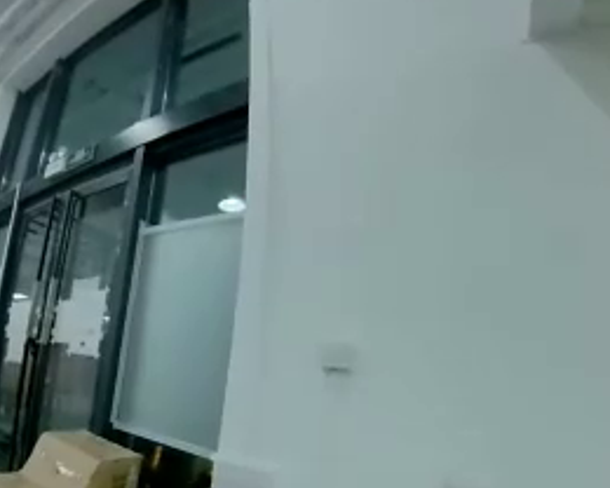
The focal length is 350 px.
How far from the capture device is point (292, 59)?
5.401 feet

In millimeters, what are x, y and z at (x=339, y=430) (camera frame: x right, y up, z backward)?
(142, -566, -1077)

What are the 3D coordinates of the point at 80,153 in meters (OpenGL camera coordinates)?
(-1.648, 0.803, -2.430)

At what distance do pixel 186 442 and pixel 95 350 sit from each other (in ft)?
2.845

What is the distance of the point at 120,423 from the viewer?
1.625 meters

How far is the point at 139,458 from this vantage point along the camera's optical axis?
4.220 ft

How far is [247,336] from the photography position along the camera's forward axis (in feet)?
4.073

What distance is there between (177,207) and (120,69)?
70.82 inches

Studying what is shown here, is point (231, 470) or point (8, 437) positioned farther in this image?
point (8, 437)

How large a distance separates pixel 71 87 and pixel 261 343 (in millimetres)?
3643

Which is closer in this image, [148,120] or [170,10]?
[148,120]

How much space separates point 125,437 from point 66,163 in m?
2.211

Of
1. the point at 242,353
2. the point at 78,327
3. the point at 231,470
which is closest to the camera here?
the point at 231,470

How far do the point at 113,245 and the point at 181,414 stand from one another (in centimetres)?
121.2

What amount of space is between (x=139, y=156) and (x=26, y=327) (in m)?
1.601

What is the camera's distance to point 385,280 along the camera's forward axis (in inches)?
47.80

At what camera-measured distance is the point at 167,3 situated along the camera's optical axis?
283.9cm

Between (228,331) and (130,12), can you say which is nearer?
(228,331)

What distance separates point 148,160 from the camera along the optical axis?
2216 millimetres

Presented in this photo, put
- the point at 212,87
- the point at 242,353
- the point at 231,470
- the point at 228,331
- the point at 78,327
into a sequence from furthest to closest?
the point at 212,87
the point at 78,327
the point at 228,331
the point at 242,353
the point at 231,470

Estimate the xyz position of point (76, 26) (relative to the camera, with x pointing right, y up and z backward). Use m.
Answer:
(-2.052, 2.430, -3.051)

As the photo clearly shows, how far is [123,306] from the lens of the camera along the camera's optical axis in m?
1.860

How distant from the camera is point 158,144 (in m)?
2.210
